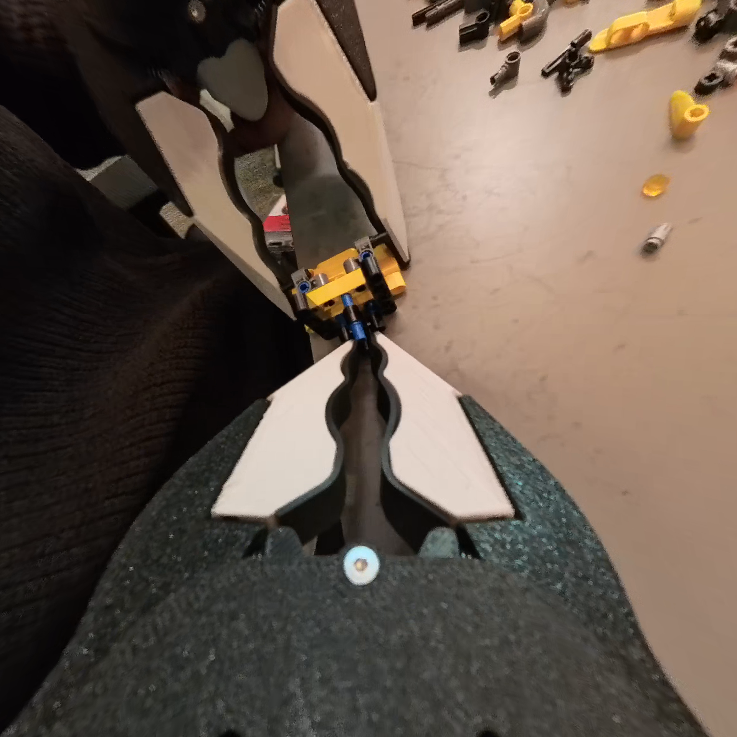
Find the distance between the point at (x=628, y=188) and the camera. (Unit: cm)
Maybe 13.4cm.
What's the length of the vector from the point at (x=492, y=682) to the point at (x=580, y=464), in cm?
Close to 10.0cm.
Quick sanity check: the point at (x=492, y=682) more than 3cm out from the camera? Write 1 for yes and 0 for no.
1
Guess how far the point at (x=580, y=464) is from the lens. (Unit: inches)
Estimated at 4.6in.
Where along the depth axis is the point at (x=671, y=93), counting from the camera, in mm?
137mm or so.
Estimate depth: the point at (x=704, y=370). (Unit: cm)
Roughly 11.2cm.
